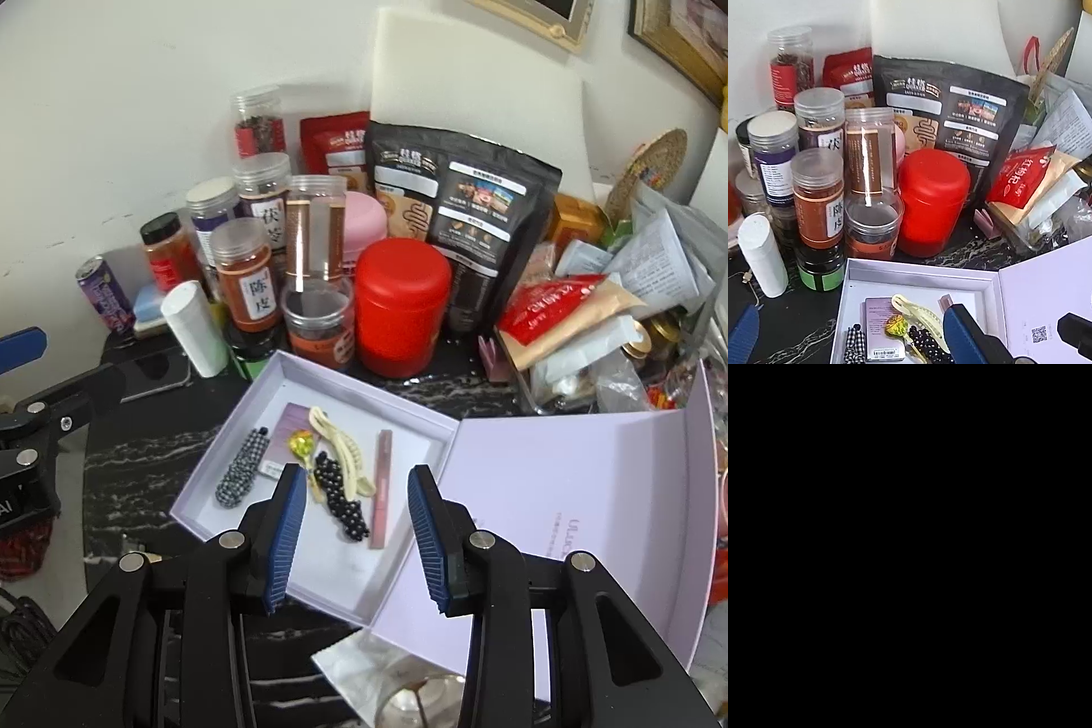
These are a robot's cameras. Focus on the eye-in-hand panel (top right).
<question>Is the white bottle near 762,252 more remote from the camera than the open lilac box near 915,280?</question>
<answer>No.</answer>
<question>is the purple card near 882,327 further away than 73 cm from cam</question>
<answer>No.</answer>
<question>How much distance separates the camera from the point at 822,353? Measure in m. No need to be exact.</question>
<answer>0.32 m or so.</answer>
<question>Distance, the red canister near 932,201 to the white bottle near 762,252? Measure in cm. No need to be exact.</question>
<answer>Close to 22 cm.</answer>
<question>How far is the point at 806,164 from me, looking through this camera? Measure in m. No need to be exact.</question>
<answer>It's 0.30 m away.</answer>
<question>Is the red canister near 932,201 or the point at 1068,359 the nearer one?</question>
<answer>Pretty sure it's the point at 1068,359.</answer>
